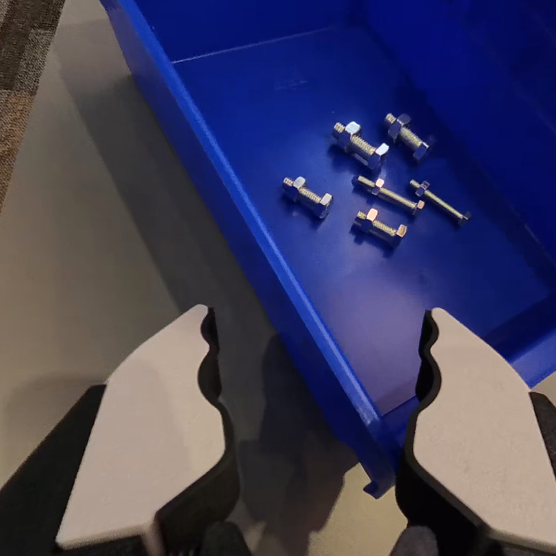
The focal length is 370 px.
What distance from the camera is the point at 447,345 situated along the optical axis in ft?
0.32

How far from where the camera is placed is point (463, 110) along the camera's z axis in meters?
0.26

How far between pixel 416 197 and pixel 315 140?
75mm

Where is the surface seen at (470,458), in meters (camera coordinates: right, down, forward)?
(0.037, 0.035, 0.064)

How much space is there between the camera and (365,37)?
12.15 inches

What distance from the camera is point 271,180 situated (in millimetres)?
241

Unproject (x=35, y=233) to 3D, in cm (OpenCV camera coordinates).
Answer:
(-12.3, -2.0, 21.8)

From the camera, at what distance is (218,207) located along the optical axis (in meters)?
0.17

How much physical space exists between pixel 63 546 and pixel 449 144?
0.966 ft

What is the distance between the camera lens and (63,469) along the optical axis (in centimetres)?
7.0

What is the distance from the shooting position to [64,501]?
64mm

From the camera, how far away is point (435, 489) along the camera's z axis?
0.195 feet

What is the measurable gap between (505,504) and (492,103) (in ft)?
0.85

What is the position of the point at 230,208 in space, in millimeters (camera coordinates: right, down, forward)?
(-15, -23, 138)

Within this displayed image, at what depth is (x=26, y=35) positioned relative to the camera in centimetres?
135.0
